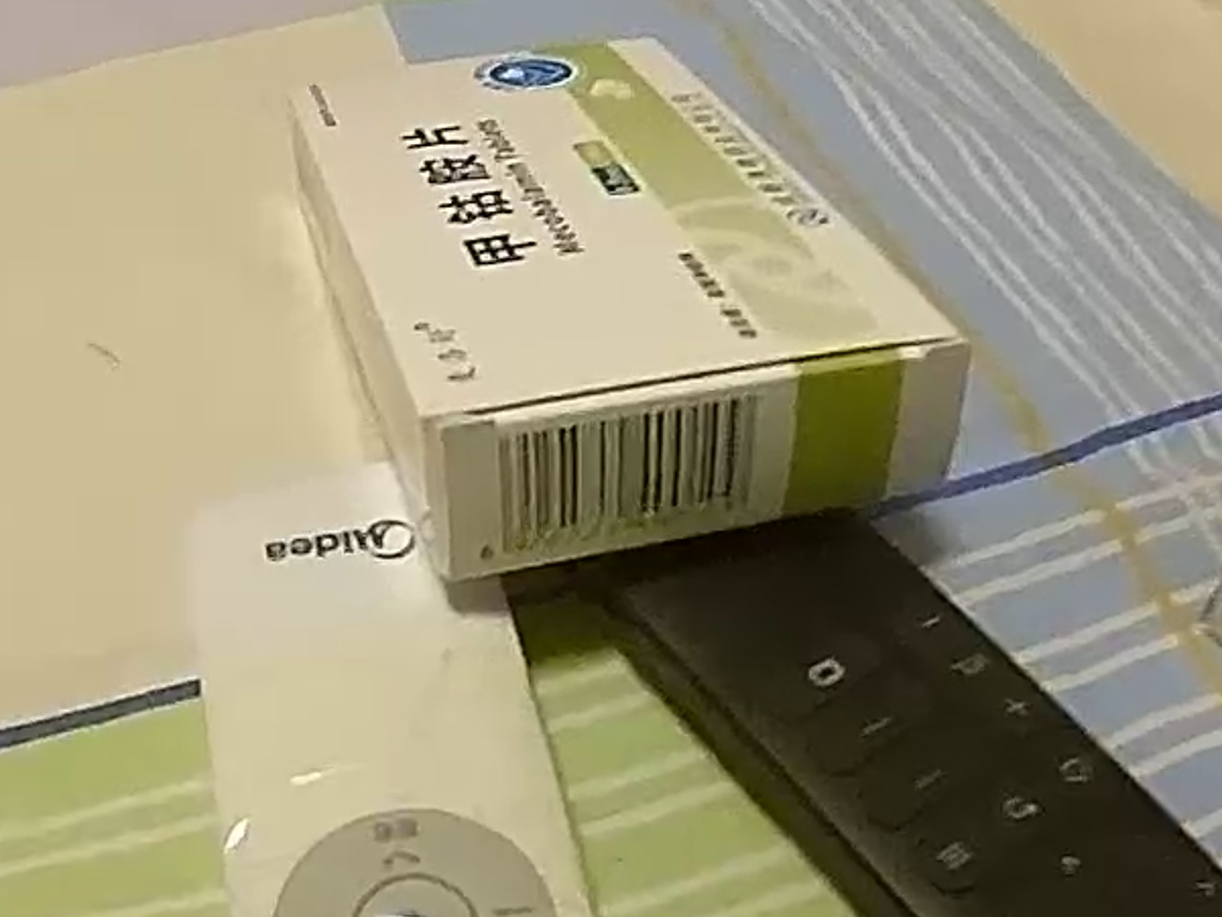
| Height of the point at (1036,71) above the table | 0.0 cm |
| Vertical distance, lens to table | 16.5 cm |
